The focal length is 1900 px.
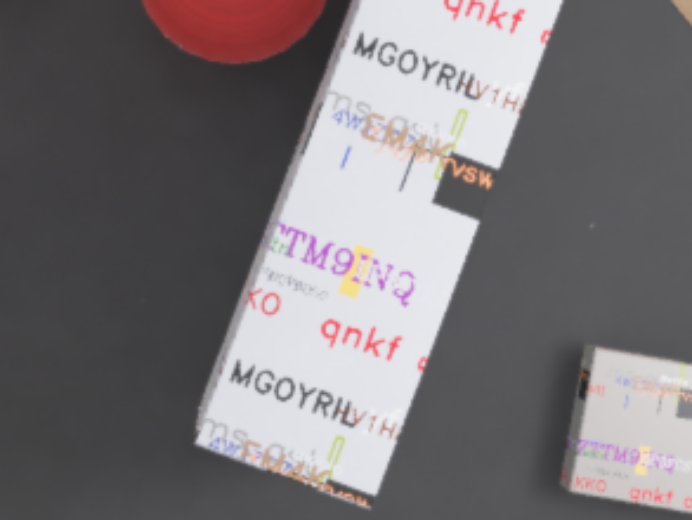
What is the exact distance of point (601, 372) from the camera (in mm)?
774

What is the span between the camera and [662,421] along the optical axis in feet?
2.546

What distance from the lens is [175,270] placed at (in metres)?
0.787

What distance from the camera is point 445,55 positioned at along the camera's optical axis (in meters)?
0.639

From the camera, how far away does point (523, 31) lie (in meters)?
0.640

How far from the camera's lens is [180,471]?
789 mm

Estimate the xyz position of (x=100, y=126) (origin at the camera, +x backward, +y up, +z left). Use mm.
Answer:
(-784, 55, 102)

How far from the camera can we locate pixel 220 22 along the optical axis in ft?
2.368

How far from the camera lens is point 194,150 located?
78.7 cm
